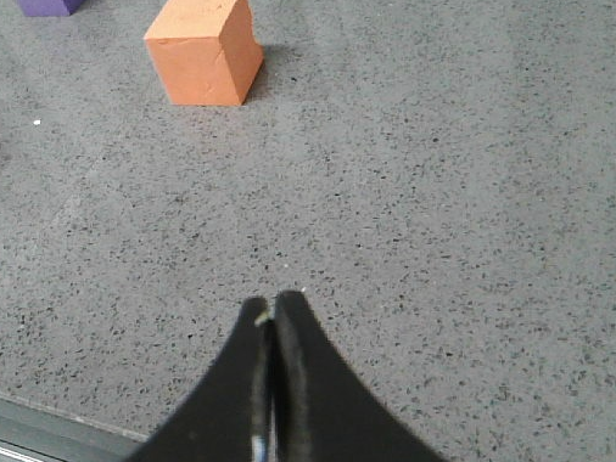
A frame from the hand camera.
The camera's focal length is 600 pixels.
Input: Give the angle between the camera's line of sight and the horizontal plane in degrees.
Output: 50
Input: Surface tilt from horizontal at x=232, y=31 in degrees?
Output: 88
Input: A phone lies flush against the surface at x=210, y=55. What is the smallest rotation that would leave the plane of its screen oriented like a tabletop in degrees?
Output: 89
